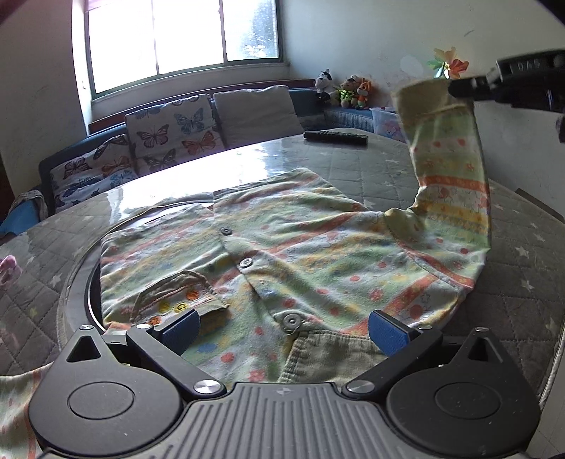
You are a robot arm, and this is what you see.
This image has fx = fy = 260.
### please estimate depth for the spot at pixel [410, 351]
3.0 inches

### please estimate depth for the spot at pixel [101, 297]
8.8 inches

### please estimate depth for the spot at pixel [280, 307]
7.9 inches

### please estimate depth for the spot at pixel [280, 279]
9.0 inches

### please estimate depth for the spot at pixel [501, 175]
43.9 inches

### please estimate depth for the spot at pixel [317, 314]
7.7 inches

